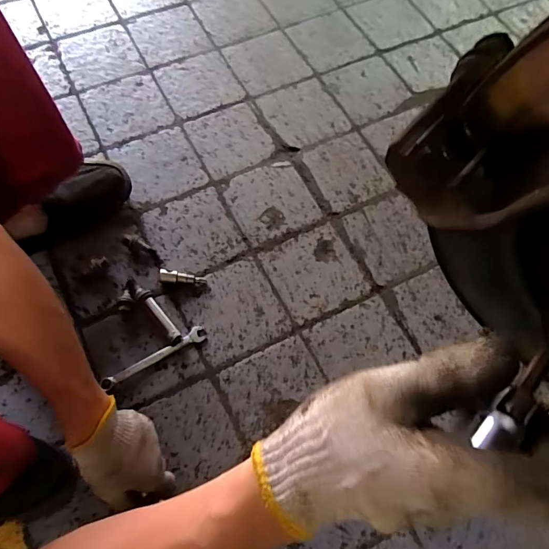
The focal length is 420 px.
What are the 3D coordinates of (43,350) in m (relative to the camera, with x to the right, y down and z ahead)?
(-0.232, 0.077, 0.395)

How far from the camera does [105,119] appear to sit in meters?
0.81

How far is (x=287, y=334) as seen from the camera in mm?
659

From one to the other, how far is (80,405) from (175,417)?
191 mm

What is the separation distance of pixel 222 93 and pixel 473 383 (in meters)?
0.81

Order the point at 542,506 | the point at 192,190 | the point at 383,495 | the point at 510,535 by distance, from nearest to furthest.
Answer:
the point at 542,506
the point at 383,495
the point at 510,535
the point at 192,190

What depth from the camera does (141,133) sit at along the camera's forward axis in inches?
31.74

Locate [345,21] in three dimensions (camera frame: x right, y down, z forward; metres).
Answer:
(0.152, -0.558, 0.999)

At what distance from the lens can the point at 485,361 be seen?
0.20m

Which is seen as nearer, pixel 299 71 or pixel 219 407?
pixel 219 407

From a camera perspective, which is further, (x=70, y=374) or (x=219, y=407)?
(x=219, y=407)

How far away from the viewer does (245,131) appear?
0.83 m

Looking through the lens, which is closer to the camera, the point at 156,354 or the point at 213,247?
the point at 156,354

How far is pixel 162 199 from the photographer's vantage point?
745 millimetres

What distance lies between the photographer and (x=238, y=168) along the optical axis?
2.592 feet

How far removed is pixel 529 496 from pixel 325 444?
3.39 inches

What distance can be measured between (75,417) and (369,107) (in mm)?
784

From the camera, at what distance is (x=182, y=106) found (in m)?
0.85

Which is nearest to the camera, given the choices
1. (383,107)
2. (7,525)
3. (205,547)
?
(205,547)

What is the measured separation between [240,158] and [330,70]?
30.2 centimetres

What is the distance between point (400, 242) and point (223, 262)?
1.028ft

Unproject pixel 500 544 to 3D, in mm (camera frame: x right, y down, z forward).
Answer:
(304, 367, 557)

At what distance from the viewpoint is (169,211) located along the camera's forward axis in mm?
734
